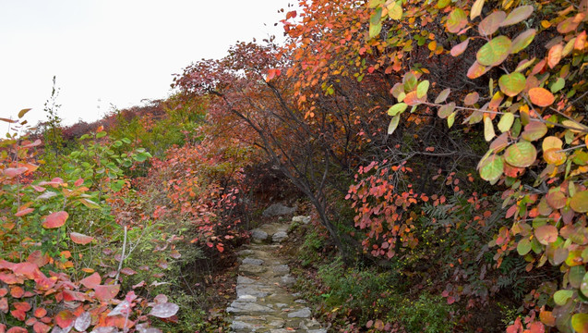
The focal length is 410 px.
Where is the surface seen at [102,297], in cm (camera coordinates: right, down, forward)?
(-89, 61, 190)

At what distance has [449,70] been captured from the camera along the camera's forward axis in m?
4.41

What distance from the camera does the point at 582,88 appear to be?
2.05 meters

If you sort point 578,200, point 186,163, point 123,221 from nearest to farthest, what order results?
1. point 578,200
2. point 123,221
3. point 186,163

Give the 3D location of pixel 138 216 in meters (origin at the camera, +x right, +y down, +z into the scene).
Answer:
(-2.15, 0.70, 5.69)

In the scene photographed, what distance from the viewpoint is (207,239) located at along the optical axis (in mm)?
5945

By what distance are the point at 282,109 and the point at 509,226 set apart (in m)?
3.68

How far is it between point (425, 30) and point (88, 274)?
139 inches

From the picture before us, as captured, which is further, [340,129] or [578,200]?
[340,129]

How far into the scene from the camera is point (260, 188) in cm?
1144

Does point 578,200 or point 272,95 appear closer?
point 578,200

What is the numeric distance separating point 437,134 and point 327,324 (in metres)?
2.71

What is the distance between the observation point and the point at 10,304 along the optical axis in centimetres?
231

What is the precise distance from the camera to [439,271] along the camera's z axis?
474 centimetres

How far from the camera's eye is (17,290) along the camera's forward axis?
2006mm

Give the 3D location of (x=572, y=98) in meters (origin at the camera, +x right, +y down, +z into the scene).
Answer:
(2.08, -0.51, 3.05)

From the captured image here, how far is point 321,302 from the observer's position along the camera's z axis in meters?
5.55

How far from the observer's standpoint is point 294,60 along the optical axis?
201 inches

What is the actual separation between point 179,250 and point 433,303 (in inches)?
122

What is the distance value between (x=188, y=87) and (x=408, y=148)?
302 cm

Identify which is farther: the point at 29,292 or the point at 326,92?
the point at 326,92

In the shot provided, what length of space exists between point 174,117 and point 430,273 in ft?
34.4

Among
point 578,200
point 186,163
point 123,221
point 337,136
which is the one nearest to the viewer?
point 578,200
